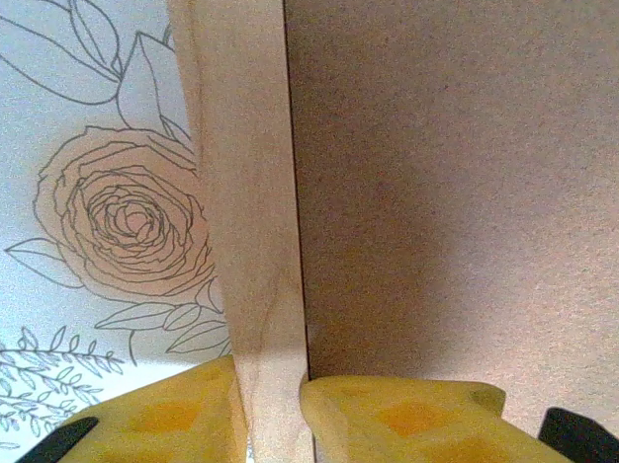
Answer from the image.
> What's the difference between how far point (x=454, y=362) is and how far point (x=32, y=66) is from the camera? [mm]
35
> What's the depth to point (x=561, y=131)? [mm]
75
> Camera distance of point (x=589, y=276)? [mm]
91
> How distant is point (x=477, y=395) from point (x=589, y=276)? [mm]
46
